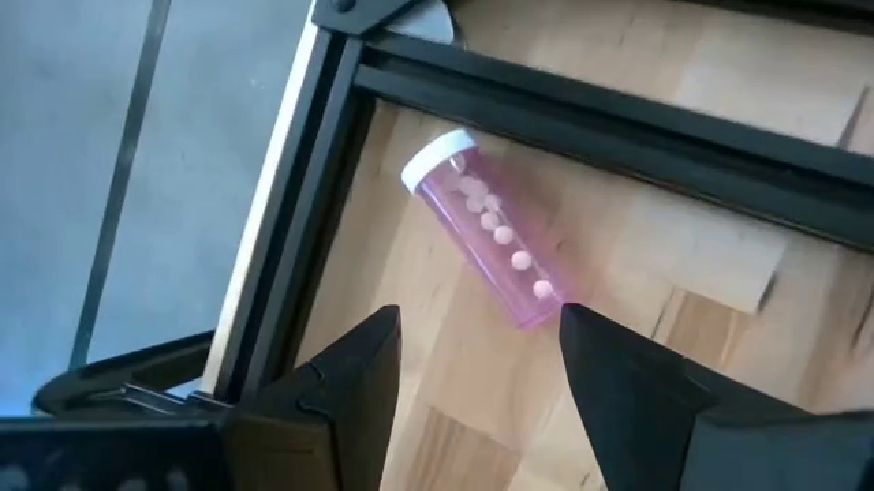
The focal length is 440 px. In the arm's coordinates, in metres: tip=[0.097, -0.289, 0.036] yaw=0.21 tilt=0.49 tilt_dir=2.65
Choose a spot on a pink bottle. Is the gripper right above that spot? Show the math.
Pink bottle: pixel (488, 246)
Spot straight below the gripper: (524, 294)
Offset right in the picture ≈ -0.012 m
Offset up in the picture ≈ 0.016 m
Picture right, in the arm's axes = (cos(yaw), sin(yaw)) = (cos(0.21), sin(0.21)) = (0.978, 0.208)
Picture up, in the arm's axes = (-sin(yaw), cos(yaw)) = (-0.208, 0.978)
Move = offset right × picture right + offset up × picture up = -0.012 × (0.978, 0.208) + 0.016 × (-0.208, 0.978) = (-0.015, 0.013) m
Target = tip + move = (0.097, -0.289) + (-0.015, 0.013) = (0.082, -0.276) m
Length of the move = √((-0.015)² + 0.013²) = 0.01985 m
Lined up (within 0.02 m)? 0.01985 < 0.02, so yes
